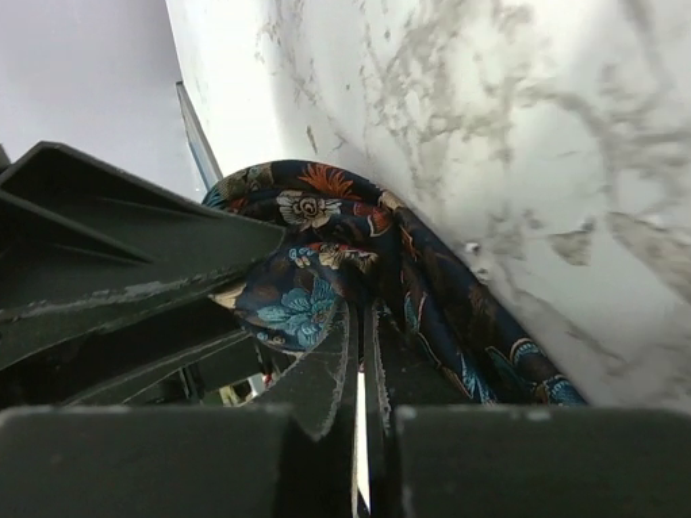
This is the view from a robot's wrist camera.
Point [88, 15] and point [318, 148]: which is further from the camera? Answer in a sentence.
=> Comparing point [318, 148] and point [88, 15], the more distant object is point [88, 15].
Let me know the depth of point [161, 325]. In cm, please. Answer in a sentence.
=> The image puts point [161, 325] at a depth of 17.2 centimeters.
Point [450, 139] is how far from the camera (cm)? Answer in a sentence.
=> Point [450, 139] has a depth from the camera of 10.5 centimeters.
Which is farther away in this picture, point [501, 11] or point [429, 327]? Answer in a sentence.
=> When point [501, 11] and point [429, 327] are compared by camera distance, the farther is point [429, 327].
Using depth, how far is point [318, 148] from point [510, 208] (cm)? Answer in a sentence.
=> The straight-line distance between point [318, 148] and point [510, 208] is 10.8 centimeters.
is point [510, 208] closer than 20 centimeters to the camera
(Y/N)
=> Y
